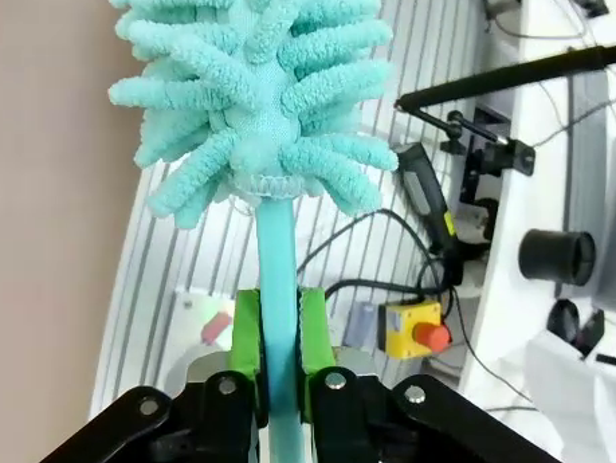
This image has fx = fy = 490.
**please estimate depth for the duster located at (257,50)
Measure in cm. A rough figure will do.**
I'd estimate 10 cm.

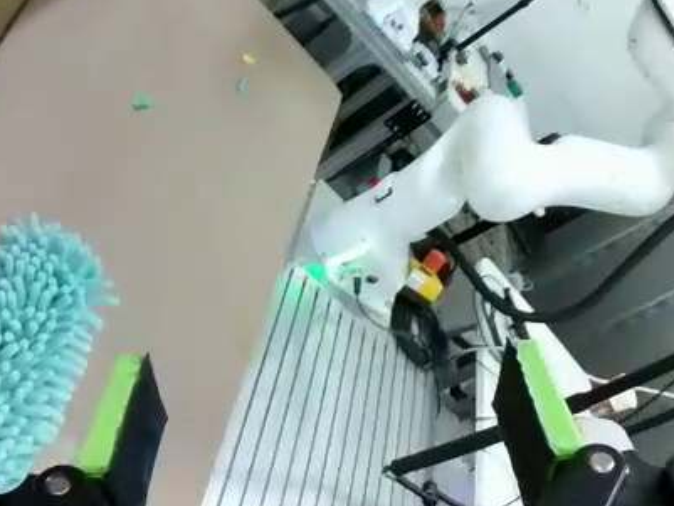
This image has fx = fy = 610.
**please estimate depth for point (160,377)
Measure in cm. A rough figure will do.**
I'd estimate 52 cm.

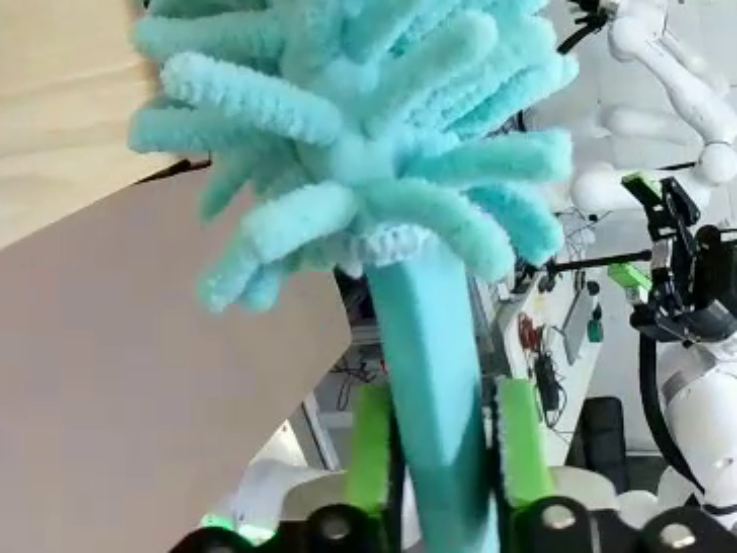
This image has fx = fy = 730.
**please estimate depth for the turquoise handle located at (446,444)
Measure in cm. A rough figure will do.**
I'd estimate 13 cm.

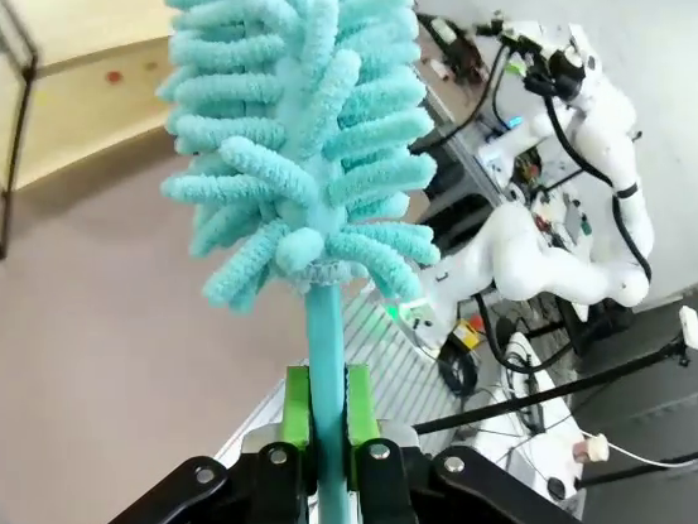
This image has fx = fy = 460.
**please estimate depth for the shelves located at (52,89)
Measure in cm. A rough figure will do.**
I'd estimate 45 cm.

